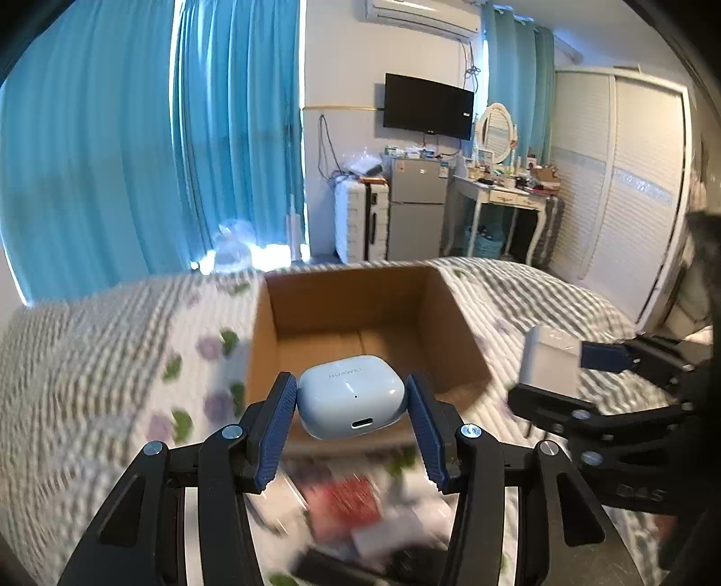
Query: position of the red patterned card wrt camera, x forward, y left, z up, units centimeters?
Result: (24.0, -0.3, -20.1)
